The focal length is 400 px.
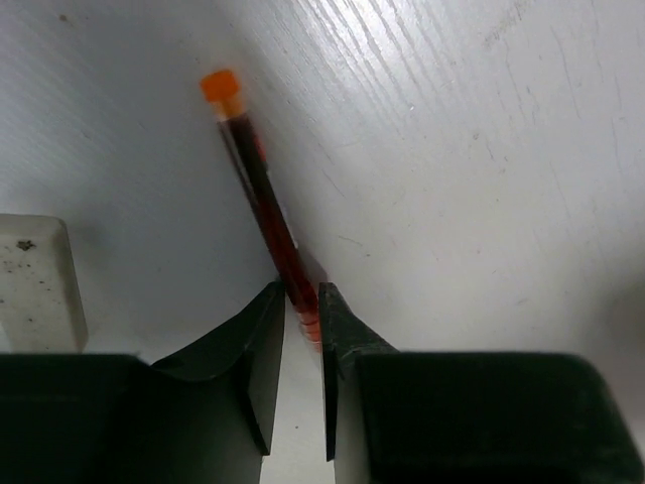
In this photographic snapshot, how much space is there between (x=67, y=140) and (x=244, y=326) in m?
0.071

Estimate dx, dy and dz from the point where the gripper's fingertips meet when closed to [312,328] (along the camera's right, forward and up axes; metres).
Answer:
(0.005, 0.014, -0.017)

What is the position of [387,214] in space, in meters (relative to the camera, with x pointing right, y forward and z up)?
(0.026, 0.140, 0.011)

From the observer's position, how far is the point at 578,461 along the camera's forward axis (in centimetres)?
2.9

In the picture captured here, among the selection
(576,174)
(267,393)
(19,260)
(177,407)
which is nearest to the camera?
(177,407)

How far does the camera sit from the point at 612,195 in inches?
6.03

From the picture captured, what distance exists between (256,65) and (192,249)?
6.3 centimetres

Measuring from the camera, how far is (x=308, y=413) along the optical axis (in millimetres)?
204

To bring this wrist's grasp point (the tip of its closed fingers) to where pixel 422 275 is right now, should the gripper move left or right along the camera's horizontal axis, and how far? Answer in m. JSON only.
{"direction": "right", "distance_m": 0.049}

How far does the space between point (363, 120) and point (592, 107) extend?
78 mm

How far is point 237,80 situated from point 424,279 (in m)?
0.104

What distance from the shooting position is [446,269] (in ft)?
0.529

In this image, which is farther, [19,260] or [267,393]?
[19,260]

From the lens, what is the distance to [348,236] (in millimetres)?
143

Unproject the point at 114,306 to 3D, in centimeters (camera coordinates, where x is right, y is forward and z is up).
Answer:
(-7.3, 14.2, -2.2)

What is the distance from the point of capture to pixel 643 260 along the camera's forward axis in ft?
0.589

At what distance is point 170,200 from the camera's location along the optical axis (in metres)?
0.123

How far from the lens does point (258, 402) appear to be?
3.32 inches

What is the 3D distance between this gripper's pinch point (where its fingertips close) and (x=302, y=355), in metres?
0.042

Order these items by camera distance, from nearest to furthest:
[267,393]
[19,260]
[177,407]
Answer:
[177,407] → [267,393] → [19,260]

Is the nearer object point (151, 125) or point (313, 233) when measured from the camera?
point (151, 125)

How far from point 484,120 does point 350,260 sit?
6.6cm

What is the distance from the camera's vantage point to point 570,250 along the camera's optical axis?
0.168m

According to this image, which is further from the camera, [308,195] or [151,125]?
[308,195]

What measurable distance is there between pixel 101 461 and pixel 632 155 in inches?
7.17

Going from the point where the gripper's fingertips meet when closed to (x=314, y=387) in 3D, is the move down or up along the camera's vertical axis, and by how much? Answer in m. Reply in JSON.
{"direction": "down", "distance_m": 0.052}

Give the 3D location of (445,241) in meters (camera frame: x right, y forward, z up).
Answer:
(0.050, 0.152, 0.002)
